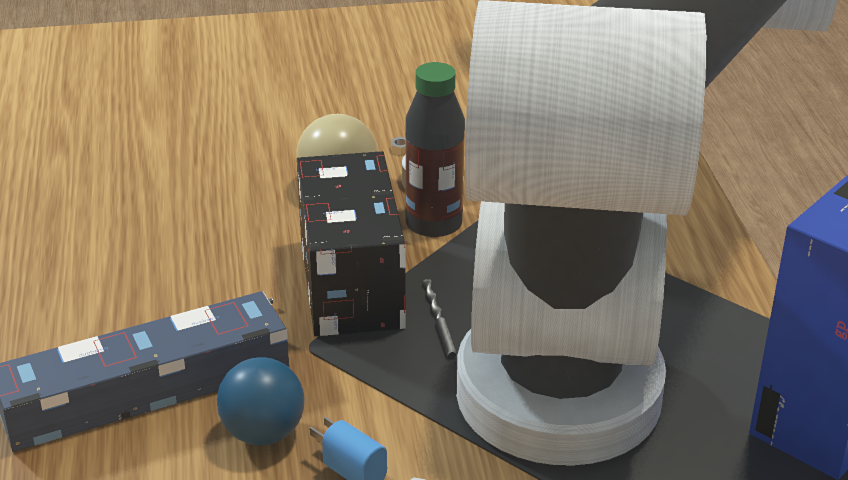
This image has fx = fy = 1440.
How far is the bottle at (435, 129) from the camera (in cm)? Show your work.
Real size ≈ 14.0 cm
Endpoints: (435, 62), (435, 236)
Size in the image = 236 − 62 = 174 px
Distance from the camera = focal length × real size / size in the image = 1440 × 14.0 / 174 = 115.9 cm
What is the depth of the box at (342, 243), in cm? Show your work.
Real size ≈ 7.0 cm
Endpoints: (302, 247), (403, 238)
Size in the image = √((403 − 302)² + (247 − 238)²) = 101 px
Distance from the camera = focal length × real size / size in the image = 1440 × 7.0 / 101 = 99.8 cm
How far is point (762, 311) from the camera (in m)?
1.064
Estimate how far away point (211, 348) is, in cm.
96.7
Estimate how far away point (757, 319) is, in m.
1.053
